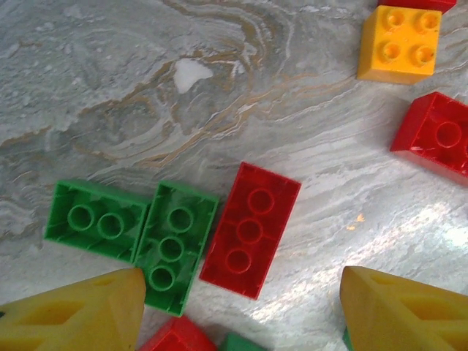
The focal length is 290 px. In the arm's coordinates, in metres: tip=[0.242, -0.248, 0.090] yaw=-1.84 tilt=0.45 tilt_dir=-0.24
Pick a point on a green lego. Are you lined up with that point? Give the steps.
Green lego: at (180, 215)
Where the gripper would land: (243, 245)
Error right in the image ≈ -0.033 m
Error up in the image ≈ 0.015 m
Image right, in the arm's axes = (cos(yaw), sin(yaw)) = (cos(-1.84), sin(-1.84)) = (-0.266, -0.964)
Image up, in the arm's axes = (-sin(yaw), cos(yaw)) = (0.964, -0.266)
Move = error right × image right + error up × image up = -0.033 × (-0.266, -0.964) + 0.015 × (0.964, -0.266) = (0.023, 0.028) m
New position = tip + move = (0.242, -0.248) + (0.023, 0.028) = (0.265, -0.220) m
Length of the move = √(0.023² + 0.028²) = 0.036 m
Lined up (within 0.02 m)? 0.036 ≥ 0.02, so no
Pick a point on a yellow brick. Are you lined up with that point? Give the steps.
Yellow brick: at (400, 36)
Where the gripper would land: (243, 245)
Error right in the image ≈ 0.078 m
Error up in the image ≈ 0.105 m
Image right, in the arm's axes = (cos(yaw), sin(yaw)) = (cos(-1.84), sin(-1.84)) = (-0.266, -0.964)
Image up, in the arm's axes = (-sin(yaw), cos(yaw)) = (0.964, -0.266)
Move = error right × image right + error up × image up = 0.078 × (-0.266, -0.964) + 0.105 × (0.964, -0.266) = (0.080, -0.103) m
New position = tip + move = (0.242, -0.248) + (0.080, -0.103) = (0.322, -0.351) m
Length of the move = √(0.080² + (-0.103)²) = 0.130 m
Lined up (within 0.02 m)? 0.130 ≥ 0.02, so no
